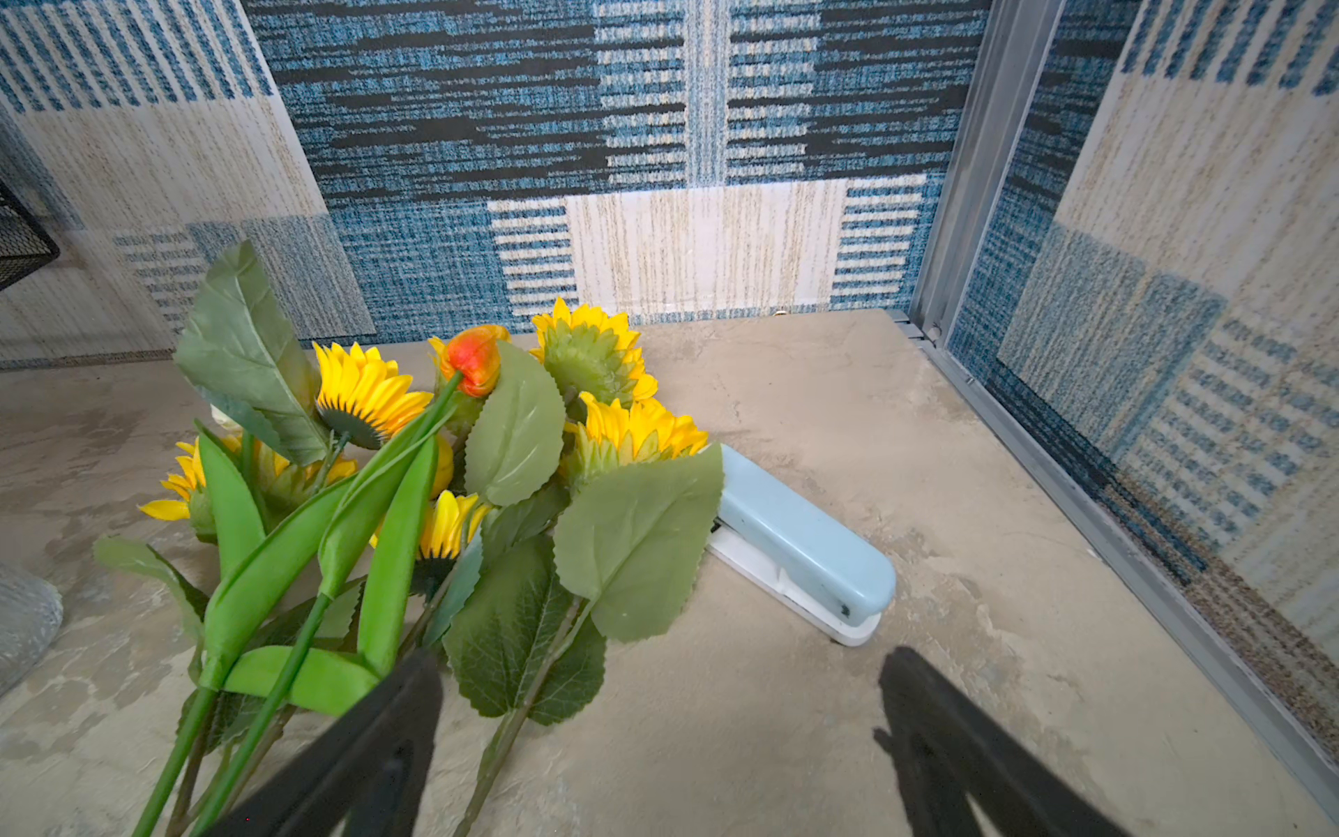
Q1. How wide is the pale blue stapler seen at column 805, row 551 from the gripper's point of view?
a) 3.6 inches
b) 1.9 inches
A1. b) 1.9 inches

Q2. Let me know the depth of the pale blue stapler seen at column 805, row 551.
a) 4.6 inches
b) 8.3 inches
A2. b) 8.3 inches

